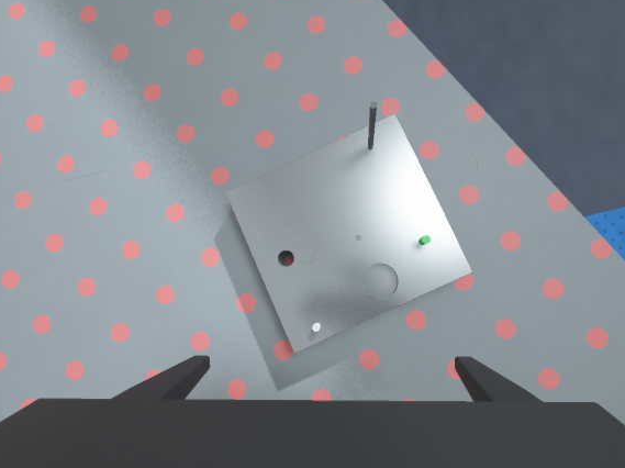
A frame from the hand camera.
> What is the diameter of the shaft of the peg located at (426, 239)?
About 0.7 cm
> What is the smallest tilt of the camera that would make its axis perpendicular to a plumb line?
About 79°
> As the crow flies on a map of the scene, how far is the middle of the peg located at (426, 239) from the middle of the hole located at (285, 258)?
About 11.4 cm
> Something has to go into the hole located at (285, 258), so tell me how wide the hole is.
About 1.4 cm
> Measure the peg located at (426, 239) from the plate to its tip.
About 1.4 cm
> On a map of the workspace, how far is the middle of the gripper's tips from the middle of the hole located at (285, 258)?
About 7.0 cm
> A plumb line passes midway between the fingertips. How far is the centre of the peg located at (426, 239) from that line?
About 9.0 cm
